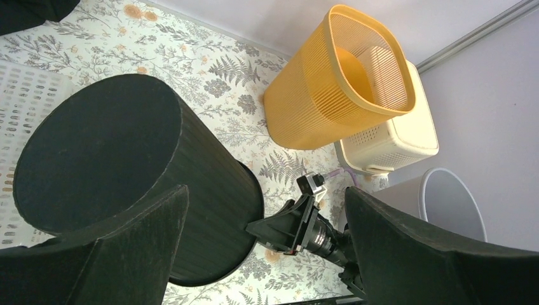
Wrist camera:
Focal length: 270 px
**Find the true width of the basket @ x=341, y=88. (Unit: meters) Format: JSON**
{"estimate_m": 0.240}

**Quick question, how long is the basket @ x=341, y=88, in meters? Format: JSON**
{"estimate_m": 0.365}

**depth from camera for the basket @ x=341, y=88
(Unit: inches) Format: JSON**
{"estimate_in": 20.2}

